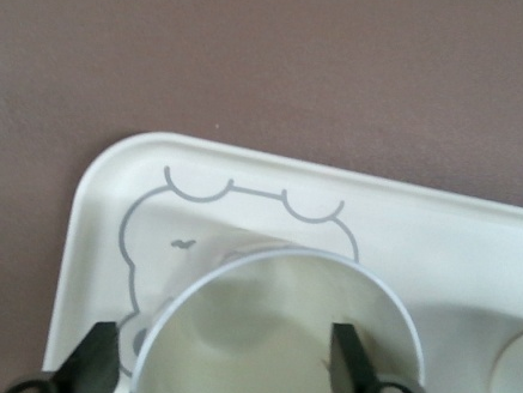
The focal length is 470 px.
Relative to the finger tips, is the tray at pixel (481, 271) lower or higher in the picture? The tray at pixel (481, 271) is higher in the picture.
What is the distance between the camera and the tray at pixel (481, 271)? 22 centimeters.
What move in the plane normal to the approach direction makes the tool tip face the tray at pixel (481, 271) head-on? Right: 12 centimeters; up: 1 centimeter.
